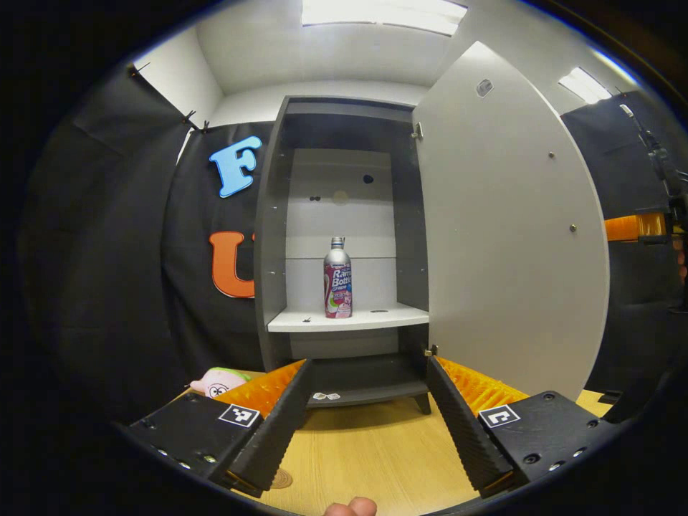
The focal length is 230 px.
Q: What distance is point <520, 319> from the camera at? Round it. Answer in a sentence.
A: That's 21 cm.
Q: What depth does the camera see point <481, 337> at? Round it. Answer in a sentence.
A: It's 28 cm away.
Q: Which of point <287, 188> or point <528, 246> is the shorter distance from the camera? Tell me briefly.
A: Should be point <528, 246>.
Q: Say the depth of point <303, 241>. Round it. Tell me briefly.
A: 66 cm, roughly.
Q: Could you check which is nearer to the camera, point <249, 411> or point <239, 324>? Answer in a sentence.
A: Point <249, 411> is closer to the camera.
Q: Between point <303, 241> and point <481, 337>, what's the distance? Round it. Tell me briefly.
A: Estimated: 54 cm.
